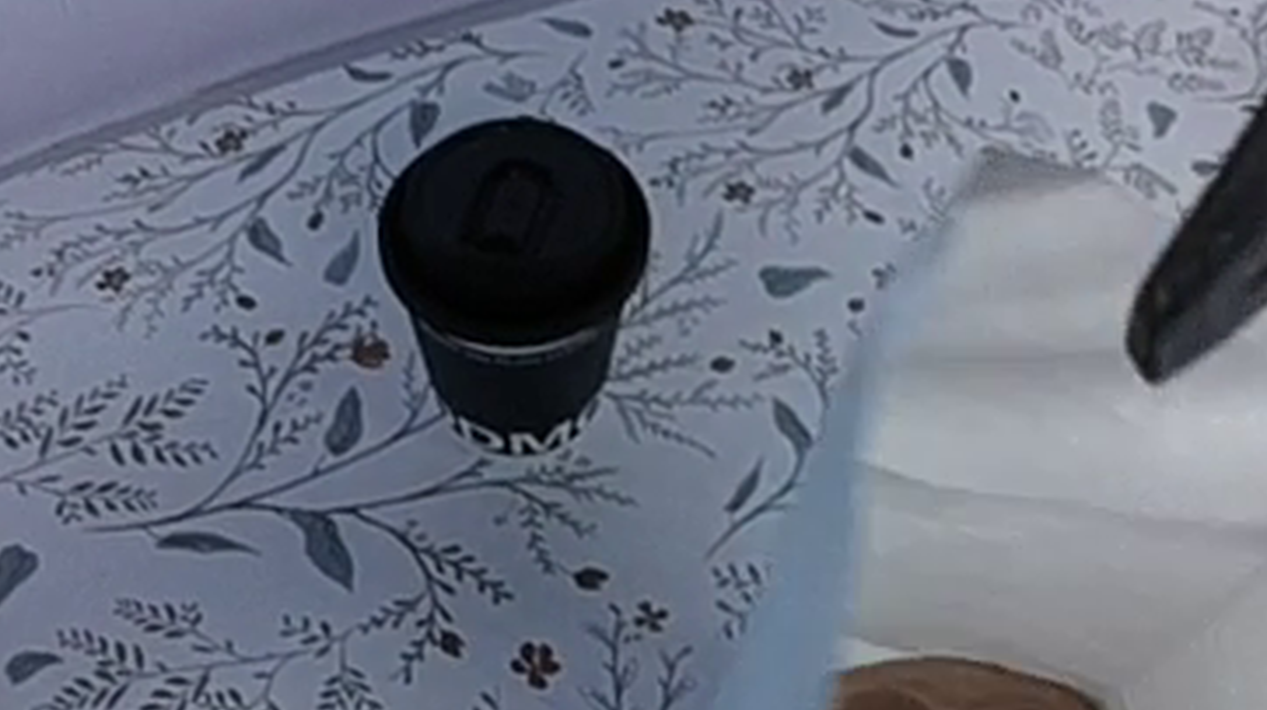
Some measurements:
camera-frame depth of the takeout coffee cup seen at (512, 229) Its depth is about 14.6 inches.
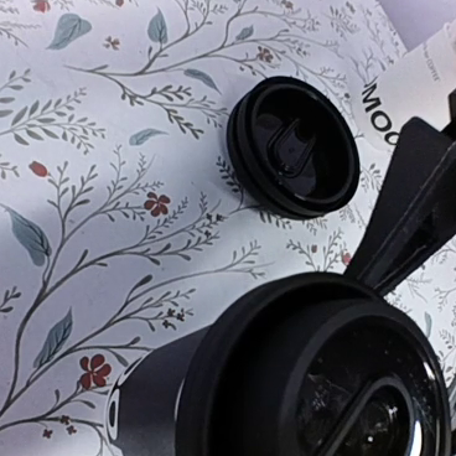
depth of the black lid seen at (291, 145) Its depth is about 10.0 inches.
